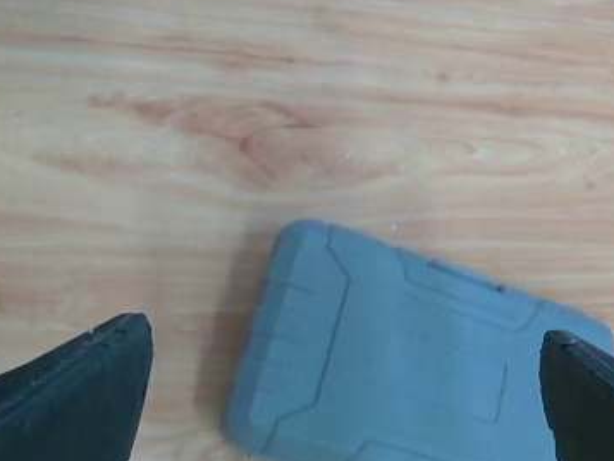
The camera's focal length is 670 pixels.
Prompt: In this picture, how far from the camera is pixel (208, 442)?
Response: 35 centimetres.

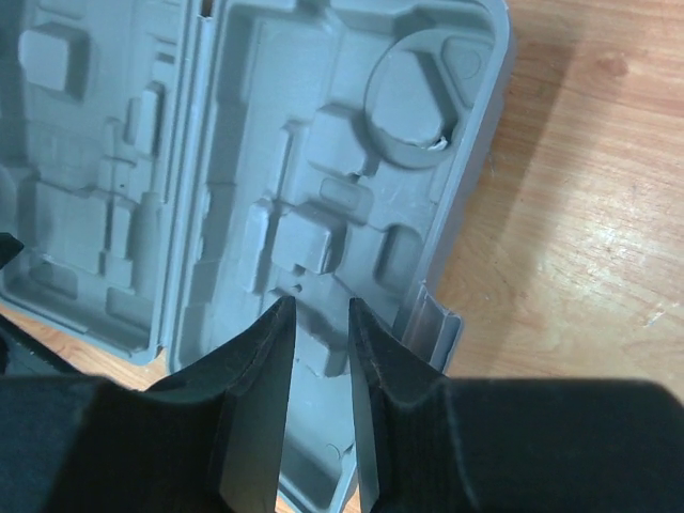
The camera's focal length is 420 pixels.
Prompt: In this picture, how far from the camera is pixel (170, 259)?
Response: 21 centimetres.

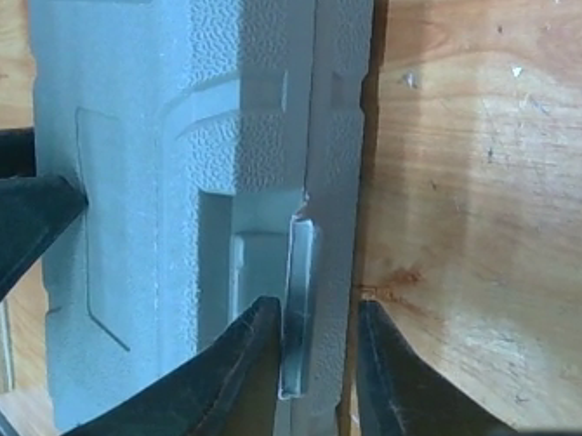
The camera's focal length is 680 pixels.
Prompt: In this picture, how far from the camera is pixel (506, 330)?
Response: 14 centimetres.

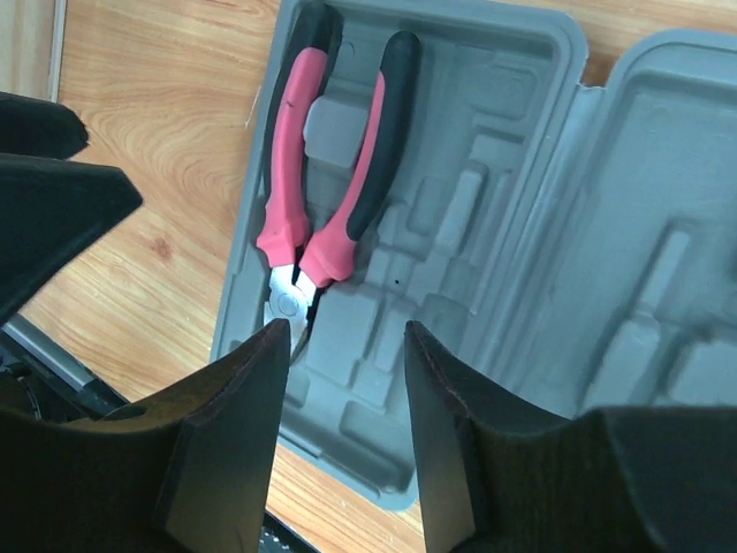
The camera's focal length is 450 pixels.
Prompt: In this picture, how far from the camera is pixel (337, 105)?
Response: 18 centimetres.

